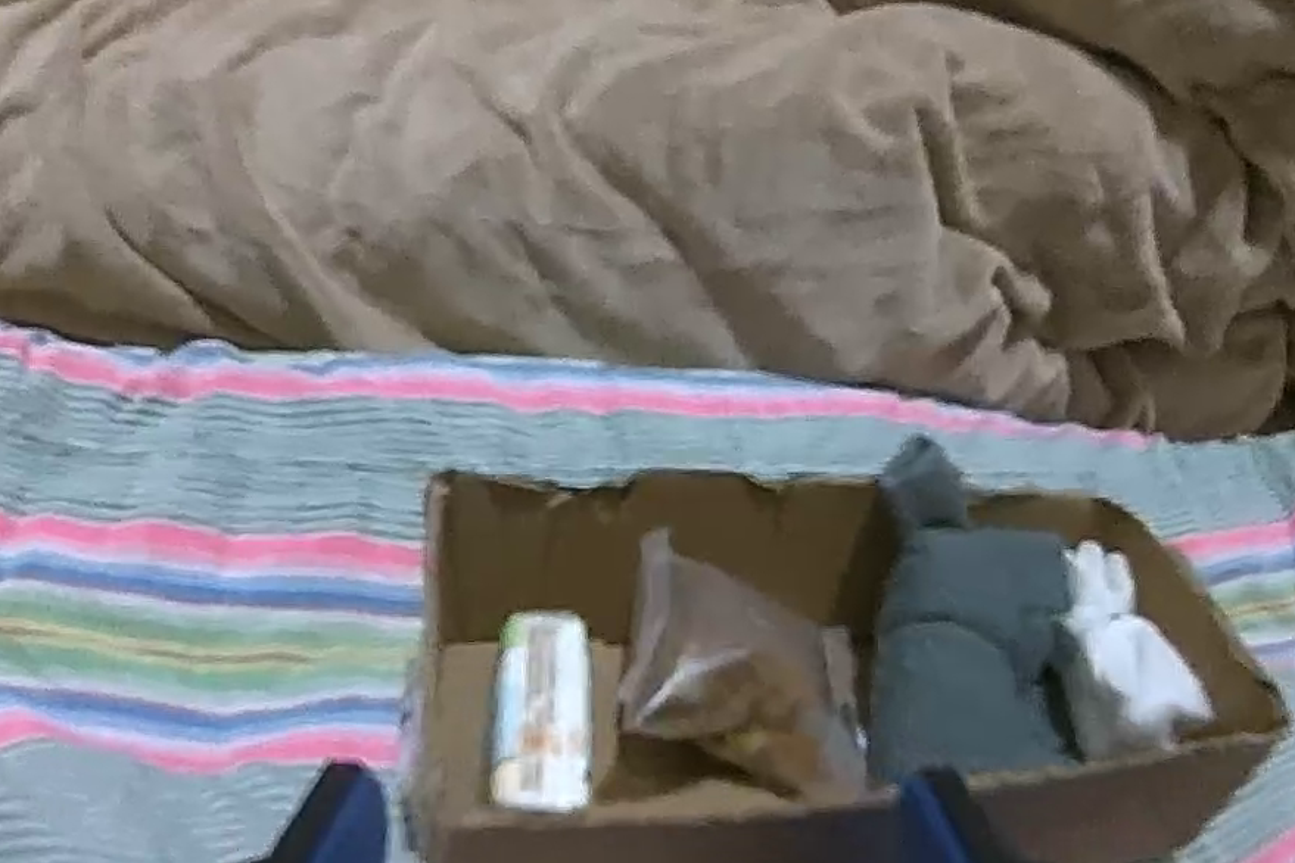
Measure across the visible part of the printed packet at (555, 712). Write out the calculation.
Actual size ≈ 2.6 cm
Edges: (489, 712), (594, 712)
Size in the image = 594 − 489 = 105 px
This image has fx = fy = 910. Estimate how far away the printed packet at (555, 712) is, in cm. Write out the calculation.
Distance = focal length × actual size ÷ size in the image = 910 × 2.6 ÷ 105 = 22.5 cm
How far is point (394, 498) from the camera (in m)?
0.34
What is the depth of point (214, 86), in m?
0.39
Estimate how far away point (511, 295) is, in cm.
40.9
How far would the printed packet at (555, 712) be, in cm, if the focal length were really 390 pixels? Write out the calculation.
Distance = focal length × actual size ÷ size in the image = 390 × 2.6 ÷ 105 = 9.7 cm
